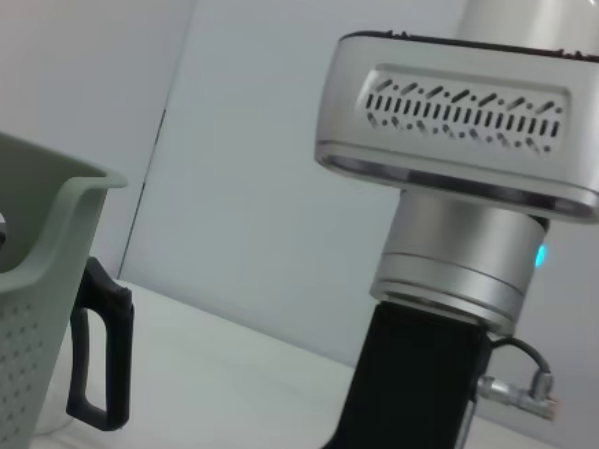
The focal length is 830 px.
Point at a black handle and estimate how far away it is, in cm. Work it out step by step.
Location: (99, 294)
Edges: (97, 427), (104, 271)
Size in the image = √((104 − 97)² + (427 − 271)²) = 156 px
Physical size ≈ 9.9 cm
Distance from the camera = focal length × physical size / size in the image = 830 × 9.9 / 156 = 52.7 cm
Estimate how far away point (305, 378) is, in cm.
81.6
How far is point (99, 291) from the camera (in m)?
0.504
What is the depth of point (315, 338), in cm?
91.4
